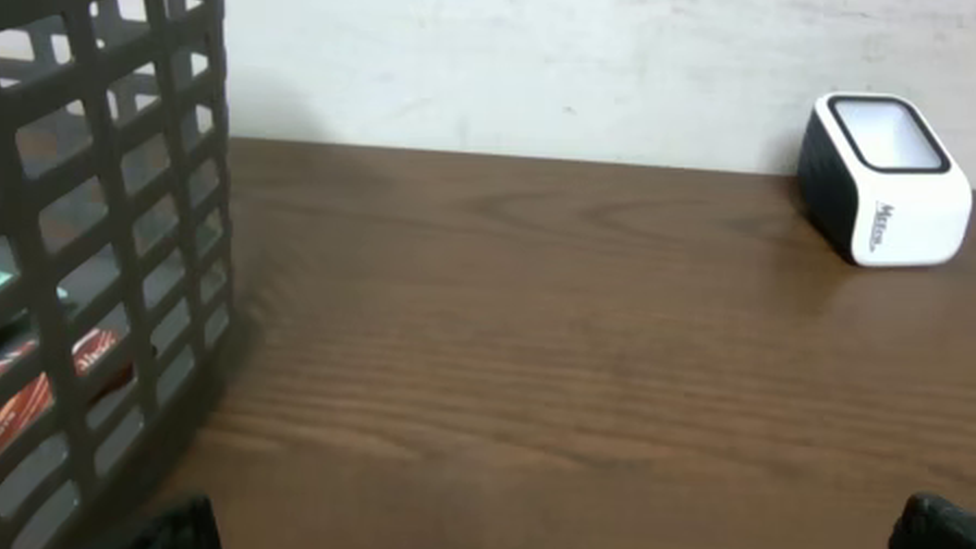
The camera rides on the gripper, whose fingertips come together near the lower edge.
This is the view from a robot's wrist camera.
Tell me the sideways distance I'd have to cover to line up with the basket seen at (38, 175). (in cm) No need to be exact.
=> left: 13
What is the projected distance from the fingertips to the basket along the approach direction? (in cm) No need to be exact.
=> 10
In the image seen by the wrist camera, must the arm shift upward or downward to aim at the basket?
=> up
